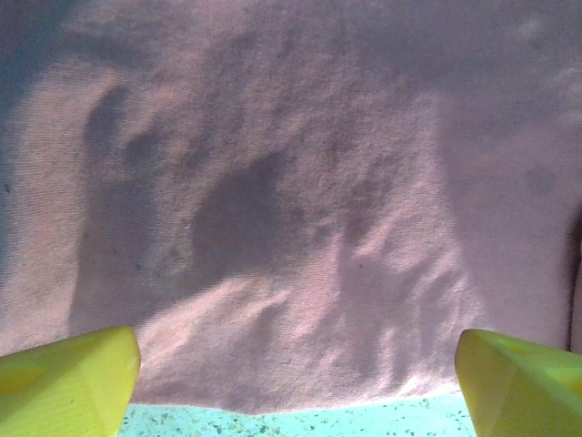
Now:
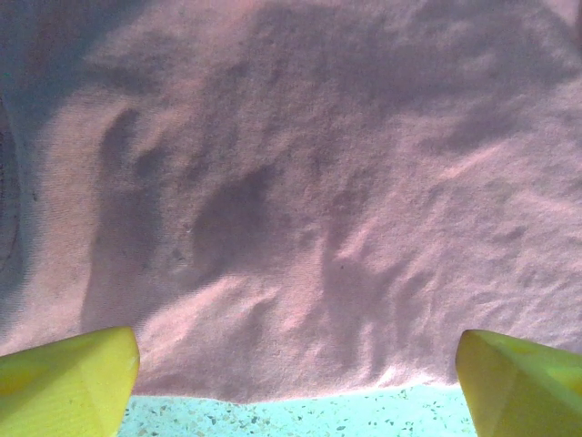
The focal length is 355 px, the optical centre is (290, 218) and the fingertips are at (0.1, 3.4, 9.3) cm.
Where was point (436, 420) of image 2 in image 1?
[461, 430]
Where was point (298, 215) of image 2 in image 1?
[312, 208]
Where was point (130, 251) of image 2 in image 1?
[121, 250]
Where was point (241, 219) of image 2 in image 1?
[247, 213]
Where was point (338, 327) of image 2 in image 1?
[356, 332]
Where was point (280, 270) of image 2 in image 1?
[292, 271]
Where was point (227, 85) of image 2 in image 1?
[231, 59]
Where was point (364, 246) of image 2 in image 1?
[385, 242]
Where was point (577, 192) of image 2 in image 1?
out of view
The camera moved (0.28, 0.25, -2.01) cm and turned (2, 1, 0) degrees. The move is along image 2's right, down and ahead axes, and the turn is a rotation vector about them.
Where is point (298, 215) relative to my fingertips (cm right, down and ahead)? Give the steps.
In image 1: (312, 208)
Lens distortion: small
Without the rotation = (312, 208) rotated by (-2, -1, 0) degrees = (306, 220)
Disparity in x = 306 - 298 = 8 px, too small to triangulate
Depth by eye ~ 16.7 cm
Right of the camera = (x - centre x) * depth / focal length = (298 - 290) * 16.7 / 355 = 0.4 cm
Down from the camera = (y - centre y) * depth / focal length = (215 - 218) * 16.7 / 355 = -0.1 cm
Offset = (right, down, depth) - fingertips = (0.4, -0.1, 16.7) - (0.1, 3.4, 9.3) = (0.3, -3.5, 7.4) cm
If I closed now, would that point be between the fingertips? no
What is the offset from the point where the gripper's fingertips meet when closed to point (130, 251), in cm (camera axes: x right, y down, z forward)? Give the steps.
In image 1: (121, 250)
Lens distortion: small
Without the rotation = (121, 250) rotated by (-2, -1, 0) degrees = (113, 263)
Disparity in x = 113 - 130 = -17 px
Pixels from centre = 113 - 290 = -177 px
Depth = (focal length * move right - pixels from centre * move ahead) / disparity = (355 * 0.28 - (-177) * (-2.01)) / (-17) = (99.4 - 355.77) / (-17) = -256.37 / (-17) = 15.1 cm
Right of the camera = (x - centre x) * depth / focal length = (130 - 290) * 15.1 / 355 = -6.8 cm
Down from the camera = (y - centre y) * depth / focal length = (251 - 218) * 15.1 / 355 = 1.4 cm
Offset = (right, down, depth) - fingertips = (-6.8, 1.4, 15.1) - (0.1, 3.4, 9.3) = (-6.9, -2.0, 5.8) cm
If I closed now, would that point be between the fingertips? no
